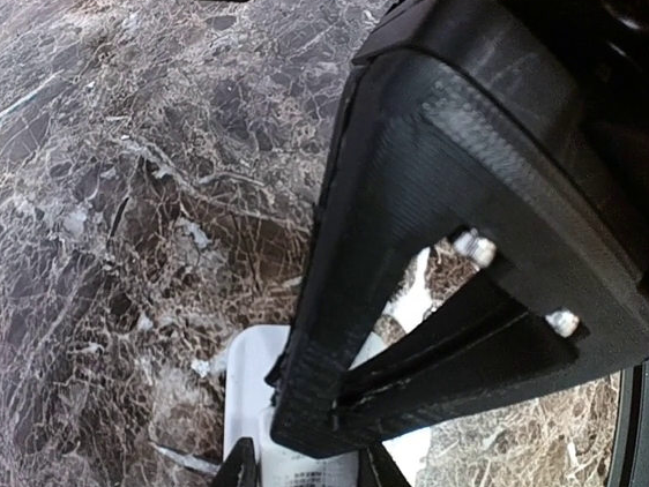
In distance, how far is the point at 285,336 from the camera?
116 mm

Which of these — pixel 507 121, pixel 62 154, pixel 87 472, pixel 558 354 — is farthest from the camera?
pixel 62 154

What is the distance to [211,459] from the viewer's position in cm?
10.9

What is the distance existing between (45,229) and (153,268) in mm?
51

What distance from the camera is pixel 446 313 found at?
3.36 inches

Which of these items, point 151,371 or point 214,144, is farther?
point 214,144

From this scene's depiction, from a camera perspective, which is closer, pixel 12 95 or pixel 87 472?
pixel 87 472

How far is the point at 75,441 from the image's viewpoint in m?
0.10

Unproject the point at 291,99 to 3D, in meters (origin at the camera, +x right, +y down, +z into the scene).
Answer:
(-0.015, -0.066, 0.173)

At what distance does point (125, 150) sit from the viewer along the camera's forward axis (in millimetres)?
150

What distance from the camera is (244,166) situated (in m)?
0.15

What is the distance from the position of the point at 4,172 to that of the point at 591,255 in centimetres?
20.4

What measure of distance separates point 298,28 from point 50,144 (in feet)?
0.47

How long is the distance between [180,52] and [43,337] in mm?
149

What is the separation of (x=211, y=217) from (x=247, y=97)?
0.207ft

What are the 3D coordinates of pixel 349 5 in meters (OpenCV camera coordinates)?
(0.017, -0.147, 0.214)

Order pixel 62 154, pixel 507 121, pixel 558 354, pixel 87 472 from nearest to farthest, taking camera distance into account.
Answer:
pixel 507 121 → pixel 558 354 → pixel 87 472 → pixel 62 154

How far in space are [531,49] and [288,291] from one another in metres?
0.12

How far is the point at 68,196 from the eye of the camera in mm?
137

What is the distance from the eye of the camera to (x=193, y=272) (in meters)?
0.13

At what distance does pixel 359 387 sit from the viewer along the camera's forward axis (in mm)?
82

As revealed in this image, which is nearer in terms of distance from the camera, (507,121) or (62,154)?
(507,121)

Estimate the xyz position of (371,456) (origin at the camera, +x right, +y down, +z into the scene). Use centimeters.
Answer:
(1.1, 4.7, 7.9)
